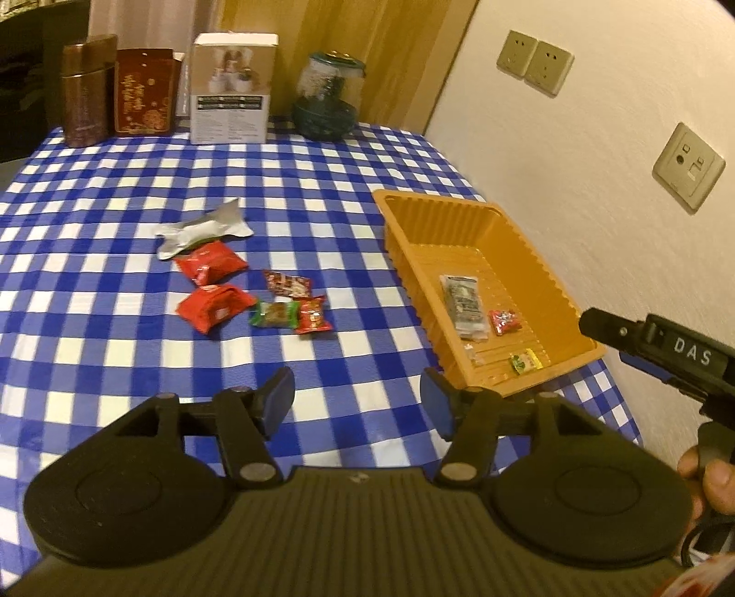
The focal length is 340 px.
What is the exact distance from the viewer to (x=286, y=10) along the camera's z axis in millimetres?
464

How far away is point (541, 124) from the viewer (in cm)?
46.6

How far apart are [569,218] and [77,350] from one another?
2.088ft

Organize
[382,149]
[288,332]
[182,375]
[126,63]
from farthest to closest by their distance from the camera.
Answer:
[382,149] → [126,63] → [288,332] → [182,375]

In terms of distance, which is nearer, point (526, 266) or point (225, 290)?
point (225, 290)

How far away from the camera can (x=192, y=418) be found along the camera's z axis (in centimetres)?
8.4

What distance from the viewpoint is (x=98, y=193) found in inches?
14.16

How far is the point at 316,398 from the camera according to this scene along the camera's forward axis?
0.889 ft

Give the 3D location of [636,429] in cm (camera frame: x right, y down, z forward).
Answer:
(38.0, 19.0, 32.3)

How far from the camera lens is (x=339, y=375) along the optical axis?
0.957ft

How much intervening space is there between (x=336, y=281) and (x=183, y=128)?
0.446m

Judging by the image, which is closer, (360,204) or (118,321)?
(118,321)

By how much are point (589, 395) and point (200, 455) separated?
43.0 cm

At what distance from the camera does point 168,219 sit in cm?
36.7

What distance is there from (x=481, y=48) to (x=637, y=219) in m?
0.482

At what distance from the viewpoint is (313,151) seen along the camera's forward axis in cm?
56.3

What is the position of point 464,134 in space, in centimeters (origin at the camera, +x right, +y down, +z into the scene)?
(22.6, -33.2, 65.1)

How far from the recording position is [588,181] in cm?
40.4

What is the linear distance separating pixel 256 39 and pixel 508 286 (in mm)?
535

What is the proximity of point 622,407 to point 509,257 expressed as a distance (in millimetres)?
272

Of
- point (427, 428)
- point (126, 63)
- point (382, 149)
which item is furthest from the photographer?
point (382, 149)

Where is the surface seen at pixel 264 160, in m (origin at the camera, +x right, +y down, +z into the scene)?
(-0.149, -0.207, 0.505)

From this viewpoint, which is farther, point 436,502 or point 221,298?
point 221,298
